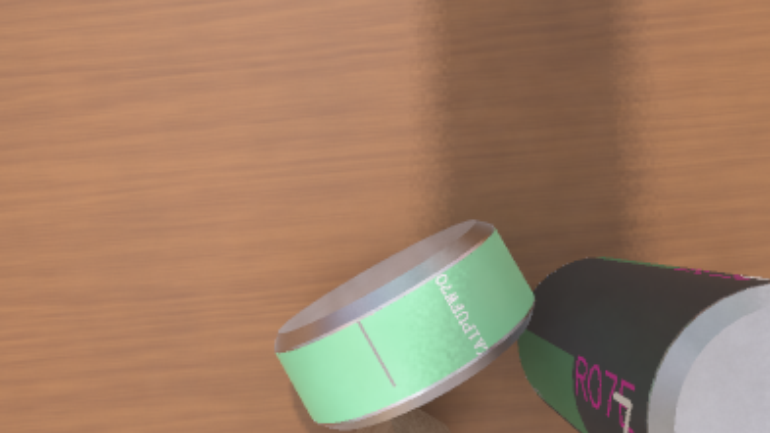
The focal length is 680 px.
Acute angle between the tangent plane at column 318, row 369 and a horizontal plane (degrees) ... 44
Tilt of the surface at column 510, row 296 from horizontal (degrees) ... 49
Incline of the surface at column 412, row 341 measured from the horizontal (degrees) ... 2
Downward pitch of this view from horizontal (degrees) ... 86
